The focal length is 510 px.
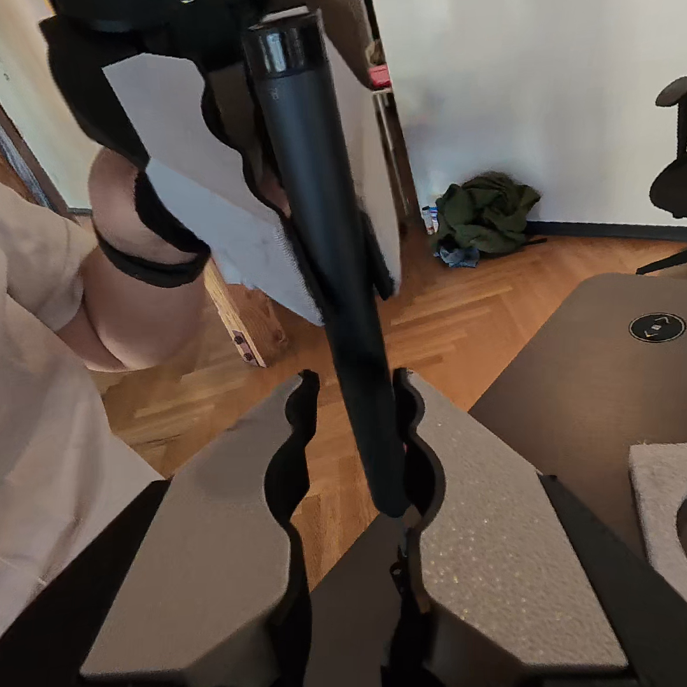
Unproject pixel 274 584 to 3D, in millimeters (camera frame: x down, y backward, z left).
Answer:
(36, -70, 10)

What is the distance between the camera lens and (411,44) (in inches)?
108.00

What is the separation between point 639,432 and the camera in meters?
0.291

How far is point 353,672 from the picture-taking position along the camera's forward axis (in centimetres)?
22.8

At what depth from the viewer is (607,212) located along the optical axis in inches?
98.59

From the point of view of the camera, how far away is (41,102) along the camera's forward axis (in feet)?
13.823

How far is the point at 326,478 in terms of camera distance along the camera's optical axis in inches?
70.81

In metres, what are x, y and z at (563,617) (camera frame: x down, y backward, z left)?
(0.038, -0.063, -0.030)

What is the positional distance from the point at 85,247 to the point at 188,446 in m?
1.969

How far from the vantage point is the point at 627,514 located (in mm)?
251

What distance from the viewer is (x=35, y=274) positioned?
37.0 cm

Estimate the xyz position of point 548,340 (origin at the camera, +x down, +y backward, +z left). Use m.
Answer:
(0.003, -0.388, -0.155)

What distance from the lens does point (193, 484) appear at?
0.092 meters
